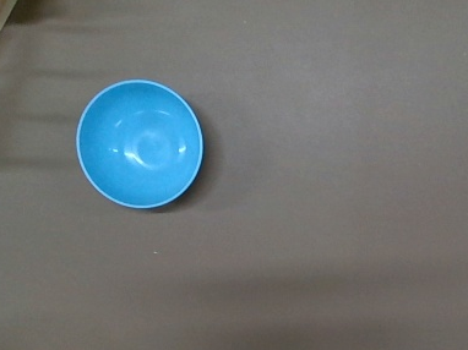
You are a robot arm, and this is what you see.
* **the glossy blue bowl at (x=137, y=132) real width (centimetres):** 13
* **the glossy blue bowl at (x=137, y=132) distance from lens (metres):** 0.54
